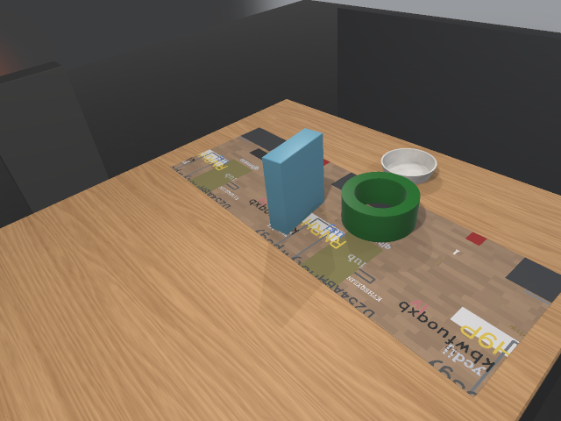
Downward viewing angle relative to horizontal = 38 deg
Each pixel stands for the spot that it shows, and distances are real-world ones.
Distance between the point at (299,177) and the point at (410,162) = 26 centimeters
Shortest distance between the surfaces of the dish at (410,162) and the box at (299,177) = 12 centimeters
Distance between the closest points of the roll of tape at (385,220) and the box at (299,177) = 4 centimeters
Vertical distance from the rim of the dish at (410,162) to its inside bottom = 2 centimeters
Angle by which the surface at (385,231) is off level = 90 deg
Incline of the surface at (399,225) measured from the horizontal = 90 deg
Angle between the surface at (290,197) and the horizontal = 90 deg
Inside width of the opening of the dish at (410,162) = 9 centimeters
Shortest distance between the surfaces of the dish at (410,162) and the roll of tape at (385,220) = 4 centimeters
